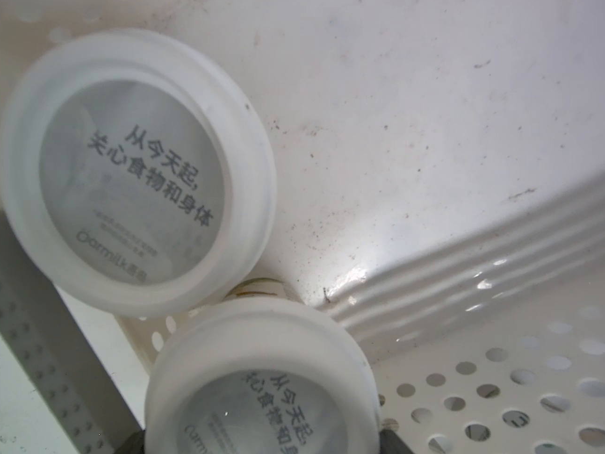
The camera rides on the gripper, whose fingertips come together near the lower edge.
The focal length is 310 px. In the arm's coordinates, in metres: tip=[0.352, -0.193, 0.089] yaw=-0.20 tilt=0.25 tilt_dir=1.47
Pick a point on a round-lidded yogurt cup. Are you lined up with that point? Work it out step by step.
Round-lidded yogurt cup: at (260, 422)
Spot straight below the gripper: (265, 445)
Offset right in the picture ≈ -0.001 m
Offset up in the picture ≈ 0.012 m
Picture right, in the arm's axes = (cos(yaw), sin(yaw)) = (cos(-0.20), sin(-0.20)) = (0.980, -0.199)
Picture up, in the arm's axes = (-sin(yaw), cos(yaw)) = (0.199, 0.980)
Move = offset right × picture right + offset up × picture up = -0.001 × (0.980, -0.199) + 0.012 × (0.199, 0.980) = (0.001, 0.012) m
Goal = tip + move = (0.352, -0.193) + (0.001, 0.012) = (0.353, -0.181) m
Length of the move = √(0.001² + 0.012²) = 0.012 m
Lined up (within 0.02 m)? 0.012 < 0.02, so yes
